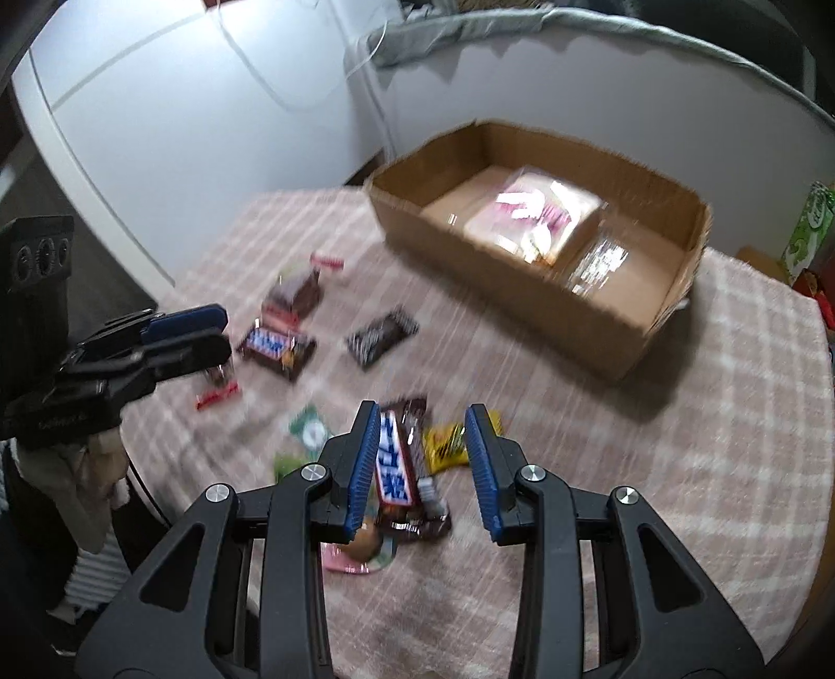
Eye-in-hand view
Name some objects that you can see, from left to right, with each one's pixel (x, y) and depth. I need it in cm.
green snack package: [284, 465], 18.7 cm
green snack package: [308, 426], 20.6 cm
pink round candy package: [333, 558], 15.2 cm
black candy packet: [368, 344], 23.1 cm
brown candy with red wrapper: [406, 512], 15.1 cm
brown candy bar: [407, 529], 14.8 cm
cardboard box: [422, 200], 31.1 cm
yellow candy wrapper: [444, 446], 17.8 cm
clear plastic package: [535, 214], 22.1 cm
clear plastic package: [606, 255], 22.5 cm

